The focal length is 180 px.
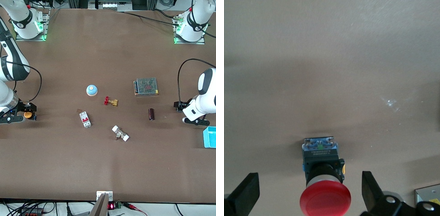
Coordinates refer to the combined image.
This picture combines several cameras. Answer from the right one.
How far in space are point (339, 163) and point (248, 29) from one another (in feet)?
0.474

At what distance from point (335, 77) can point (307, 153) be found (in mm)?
79

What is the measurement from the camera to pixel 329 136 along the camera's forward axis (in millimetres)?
194

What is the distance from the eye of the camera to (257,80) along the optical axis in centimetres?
16.4

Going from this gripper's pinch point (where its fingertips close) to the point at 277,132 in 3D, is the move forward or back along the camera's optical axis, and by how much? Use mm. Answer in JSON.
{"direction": "forward", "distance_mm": 21}

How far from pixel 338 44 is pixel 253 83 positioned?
89 mm

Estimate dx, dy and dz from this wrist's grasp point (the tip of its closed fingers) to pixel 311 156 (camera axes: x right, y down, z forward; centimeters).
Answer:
(-0.1, -1.8, 0.1)

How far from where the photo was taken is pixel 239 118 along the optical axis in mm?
173

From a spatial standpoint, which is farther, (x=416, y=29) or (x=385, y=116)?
(x=385, y=116)

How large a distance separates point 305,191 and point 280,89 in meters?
0.096

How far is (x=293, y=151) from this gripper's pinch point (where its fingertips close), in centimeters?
4.3

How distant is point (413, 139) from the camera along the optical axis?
0.210 m

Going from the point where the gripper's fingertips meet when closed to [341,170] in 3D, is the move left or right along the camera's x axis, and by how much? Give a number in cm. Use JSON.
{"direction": "right", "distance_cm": 2.8}

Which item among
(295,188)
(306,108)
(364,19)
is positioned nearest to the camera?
(364,19)

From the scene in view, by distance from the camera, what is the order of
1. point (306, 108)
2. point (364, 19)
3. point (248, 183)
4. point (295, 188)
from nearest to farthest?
1. point (248, 183)
2. point (364, 19)
3. point (306, 108)
4. point (295, 188)

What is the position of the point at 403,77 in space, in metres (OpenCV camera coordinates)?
(0.073, -0.031, 0.182)

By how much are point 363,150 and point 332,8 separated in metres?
0.152

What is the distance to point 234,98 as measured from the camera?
16.6 centimetres

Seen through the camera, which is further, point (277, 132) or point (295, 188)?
point (295, 188)

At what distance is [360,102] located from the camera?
185 mm

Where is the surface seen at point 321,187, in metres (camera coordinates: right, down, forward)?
(-0.007, 0.057, 0.123)

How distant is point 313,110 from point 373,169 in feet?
0.355

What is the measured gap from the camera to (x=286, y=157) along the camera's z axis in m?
0.196

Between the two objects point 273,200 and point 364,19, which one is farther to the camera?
point 273,200

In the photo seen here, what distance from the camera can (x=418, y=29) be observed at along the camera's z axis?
168mm

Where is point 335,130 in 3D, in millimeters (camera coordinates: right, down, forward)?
(3, 25, 193)

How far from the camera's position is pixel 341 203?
0.415 feet
